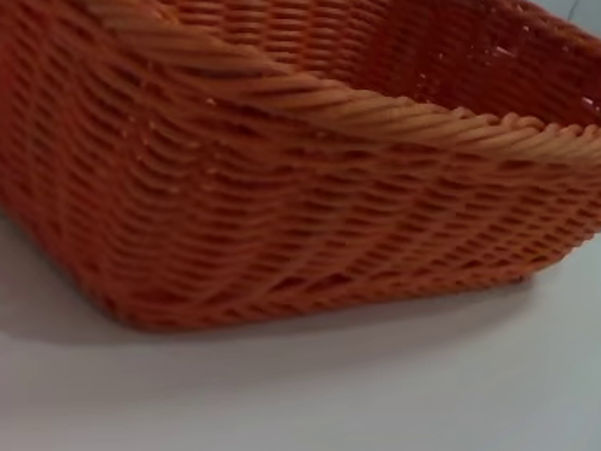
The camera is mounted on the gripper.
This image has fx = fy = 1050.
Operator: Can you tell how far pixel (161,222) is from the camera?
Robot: 284mm.
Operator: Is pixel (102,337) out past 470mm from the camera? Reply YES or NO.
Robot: NO
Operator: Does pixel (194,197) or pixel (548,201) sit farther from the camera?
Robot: It's pixel (548,201).
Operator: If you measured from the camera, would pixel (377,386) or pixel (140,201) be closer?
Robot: pixel (140,201)
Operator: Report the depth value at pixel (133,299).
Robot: Maybe 308mm.
